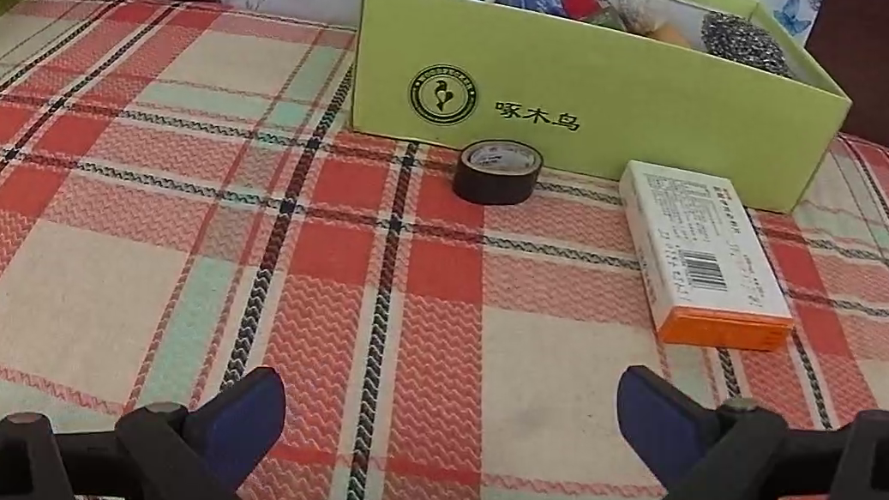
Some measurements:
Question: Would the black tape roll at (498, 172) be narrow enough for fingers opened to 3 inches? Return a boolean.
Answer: true

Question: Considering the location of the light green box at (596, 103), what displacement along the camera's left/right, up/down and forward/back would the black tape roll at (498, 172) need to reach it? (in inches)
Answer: 2.1 inches to the right, 1.5 inches up and 0.6 inches forward

